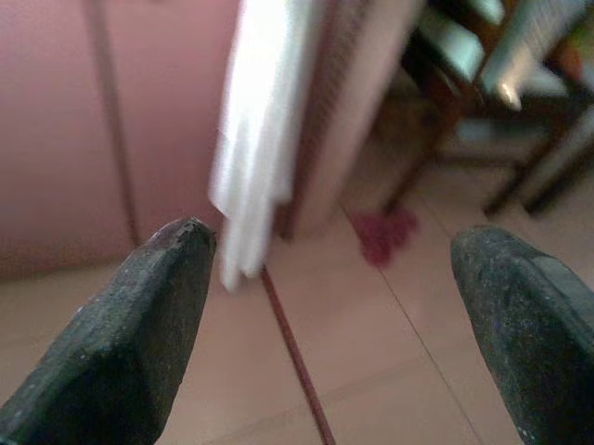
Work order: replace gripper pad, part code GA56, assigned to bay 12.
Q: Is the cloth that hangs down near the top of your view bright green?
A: No, it's white.
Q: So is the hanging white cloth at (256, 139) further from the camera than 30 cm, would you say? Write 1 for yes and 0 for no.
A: 1
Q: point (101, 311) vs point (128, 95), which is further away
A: point (128, 95)
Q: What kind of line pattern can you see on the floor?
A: The floor has straight lines running between its pale tiles, one of them dark red.
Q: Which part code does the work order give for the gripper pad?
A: The work order gives the part code GA56.
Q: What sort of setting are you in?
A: I'm indoors, in a room with furniture standing on the floor.
